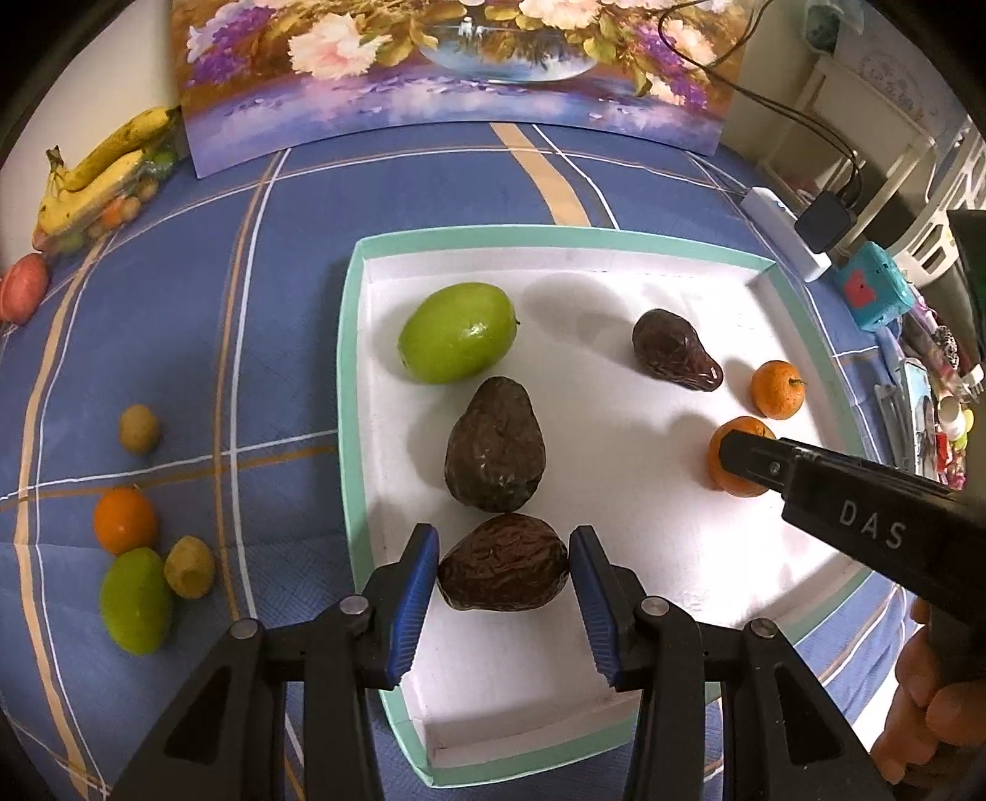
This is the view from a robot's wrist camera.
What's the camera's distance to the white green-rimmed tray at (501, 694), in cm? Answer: 12.3
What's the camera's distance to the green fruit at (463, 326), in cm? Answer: 13.8
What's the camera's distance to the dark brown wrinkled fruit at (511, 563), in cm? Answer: 10.9
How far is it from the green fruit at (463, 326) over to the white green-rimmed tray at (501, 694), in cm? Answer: 14.4
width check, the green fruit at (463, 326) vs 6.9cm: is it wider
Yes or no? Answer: no
